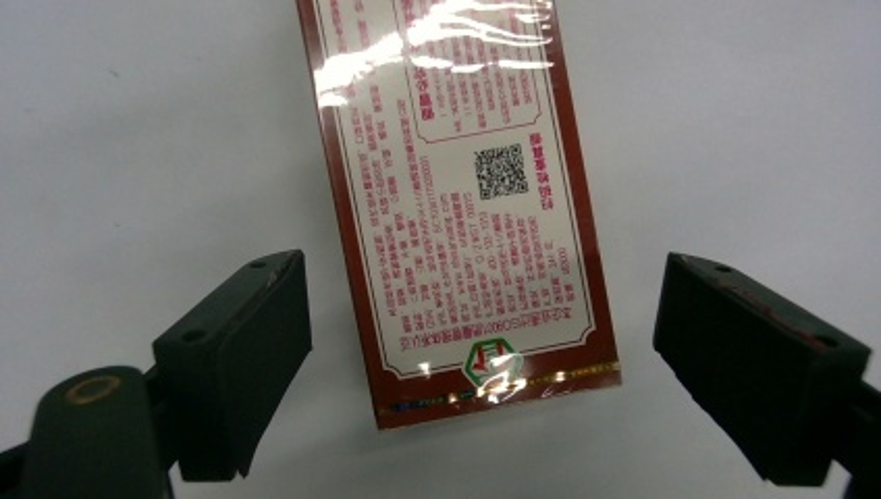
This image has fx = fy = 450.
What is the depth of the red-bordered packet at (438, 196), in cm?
10.7
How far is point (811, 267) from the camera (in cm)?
13.0
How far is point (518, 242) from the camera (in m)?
0.106
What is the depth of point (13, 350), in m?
0.129
